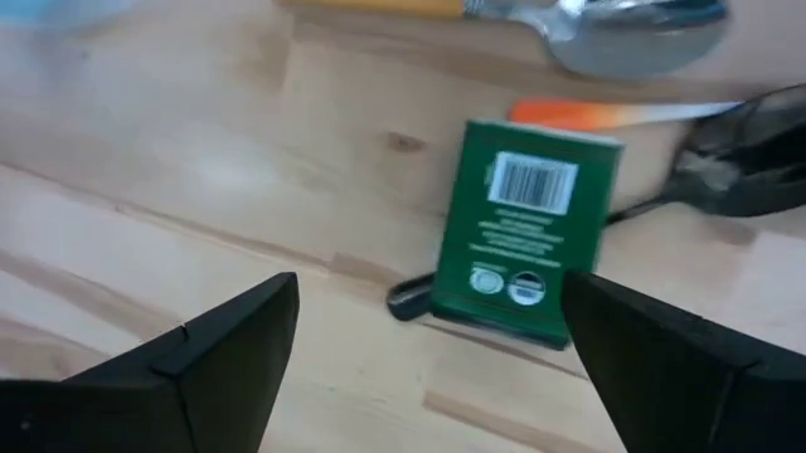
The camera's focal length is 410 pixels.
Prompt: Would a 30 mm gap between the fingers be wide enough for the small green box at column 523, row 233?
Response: no

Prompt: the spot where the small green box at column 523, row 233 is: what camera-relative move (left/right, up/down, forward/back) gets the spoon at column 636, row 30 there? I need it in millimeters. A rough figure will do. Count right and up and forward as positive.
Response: (-41, -75, +7)

